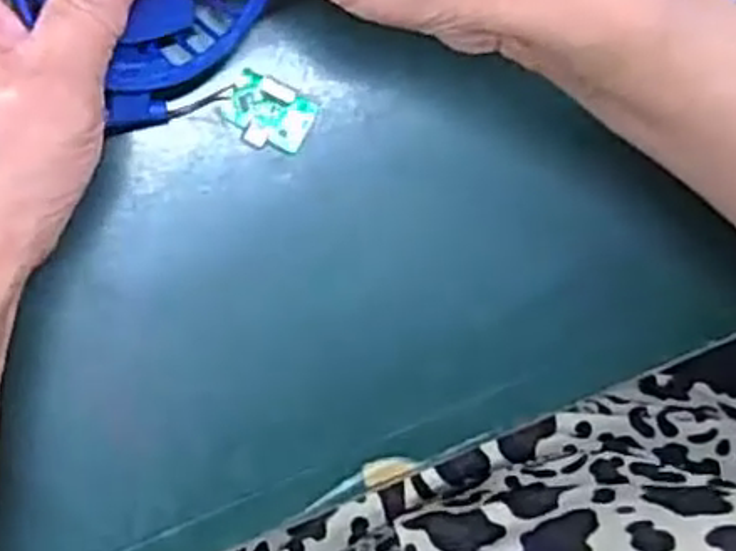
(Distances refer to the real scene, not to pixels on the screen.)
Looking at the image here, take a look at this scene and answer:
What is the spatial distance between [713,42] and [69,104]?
18.6 cm

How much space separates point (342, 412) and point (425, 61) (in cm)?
13.4

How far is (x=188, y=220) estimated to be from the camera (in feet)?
1.204

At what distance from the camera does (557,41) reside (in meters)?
0.301

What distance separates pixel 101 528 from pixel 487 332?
163 mm

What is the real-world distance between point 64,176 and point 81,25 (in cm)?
4.5

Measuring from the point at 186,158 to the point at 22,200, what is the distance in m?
0.091

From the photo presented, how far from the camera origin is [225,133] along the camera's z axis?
1.198ft

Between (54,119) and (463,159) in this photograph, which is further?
(463,159)

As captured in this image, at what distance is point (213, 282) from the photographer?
371 mm

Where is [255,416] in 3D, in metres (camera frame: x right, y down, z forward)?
(-0.042, 0.052, 0.376)

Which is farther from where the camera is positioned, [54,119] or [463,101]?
[463,101]

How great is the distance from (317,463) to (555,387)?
98 mm

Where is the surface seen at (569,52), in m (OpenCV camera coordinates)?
(0.059, -0.066, 0.305)

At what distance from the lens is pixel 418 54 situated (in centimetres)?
37.6

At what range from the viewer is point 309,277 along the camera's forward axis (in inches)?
14.86

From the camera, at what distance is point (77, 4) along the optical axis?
0.296m

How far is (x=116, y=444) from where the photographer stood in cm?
36.5

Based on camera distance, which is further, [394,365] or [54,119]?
[394,365]

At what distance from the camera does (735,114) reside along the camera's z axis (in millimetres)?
309

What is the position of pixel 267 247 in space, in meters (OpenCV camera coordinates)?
(-0.037, -0.011, 0.373)
